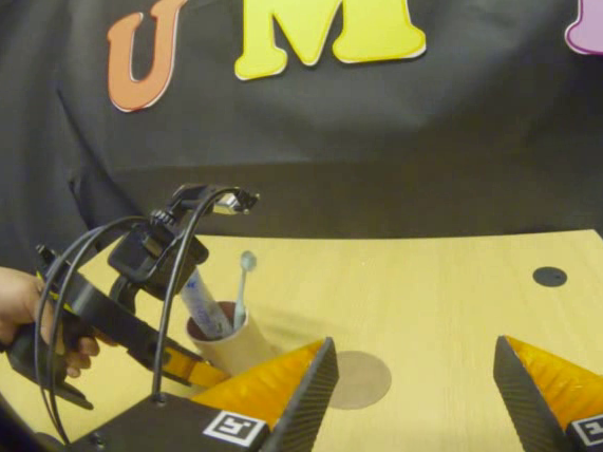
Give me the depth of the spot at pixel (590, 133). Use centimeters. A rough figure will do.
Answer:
Looks like 39 cm.
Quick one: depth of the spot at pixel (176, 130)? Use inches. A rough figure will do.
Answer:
Roughly 31 in.
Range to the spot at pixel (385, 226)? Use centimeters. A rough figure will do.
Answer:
Estimated at 66 cm.
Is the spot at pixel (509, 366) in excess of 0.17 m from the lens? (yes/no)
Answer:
No
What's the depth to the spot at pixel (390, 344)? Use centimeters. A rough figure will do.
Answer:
The spot at pixel (390, 344) sits about 41 cm away.
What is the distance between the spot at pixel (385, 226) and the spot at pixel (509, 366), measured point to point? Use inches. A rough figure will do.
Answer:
That's roughly 22 in.
